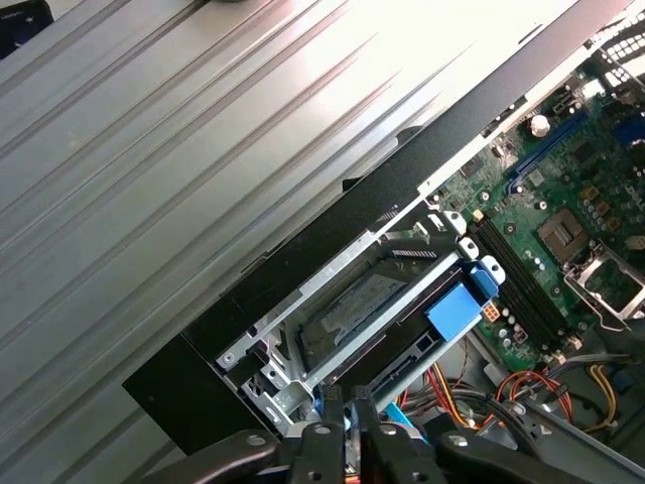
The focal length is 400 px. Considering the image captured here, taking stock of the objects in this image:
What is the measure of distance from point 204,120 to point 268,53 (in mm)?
83

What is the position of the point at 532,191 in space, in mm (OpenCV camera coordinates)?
(195, -52, 367)

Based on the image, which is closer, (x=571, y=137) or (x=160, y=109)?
(x=160, y=109)

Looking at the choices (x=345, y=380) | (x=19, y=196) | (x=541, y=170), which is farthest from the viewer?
(x=541, y=170)

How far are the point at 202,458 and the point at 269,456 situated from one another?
1.6cm

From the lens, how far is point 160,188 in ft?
1.130

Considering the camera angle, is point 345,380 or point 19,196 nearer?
point 345,380

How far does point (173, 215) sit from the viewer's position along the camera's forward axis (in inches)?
13.64

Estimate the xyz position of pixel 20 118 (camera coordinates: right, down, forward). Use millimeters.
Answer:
(-251, -107, 328)

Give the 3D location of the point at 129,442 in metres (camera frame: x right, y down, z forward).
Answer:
(-0.168, 0.169, 0.343)

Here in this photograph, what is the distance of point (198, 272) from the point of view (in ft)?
1.148

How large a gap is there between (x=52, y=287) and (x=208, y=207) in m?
0.147

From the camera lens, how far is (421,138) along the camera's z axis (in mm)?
191

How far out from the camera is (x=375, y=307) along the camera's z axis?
0.839 ft

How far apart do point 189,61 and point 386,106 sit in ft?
0.590

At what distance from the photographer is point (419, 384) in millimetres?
339

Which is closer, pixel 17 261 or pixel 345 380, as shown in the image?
pixel 345 380

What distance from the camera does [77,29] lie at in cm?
33.2

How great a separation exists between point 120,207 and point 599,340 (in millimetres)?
464

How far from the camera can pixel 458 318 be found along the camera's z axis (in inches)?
8.32

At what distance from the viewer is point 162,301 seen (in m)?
0.346

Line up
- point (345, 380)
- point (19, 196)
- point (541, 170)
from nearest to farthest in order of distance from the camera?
point (345, 380)
point (19, 196)
point (541, 170)

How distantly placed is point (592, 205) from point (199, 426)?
385mm
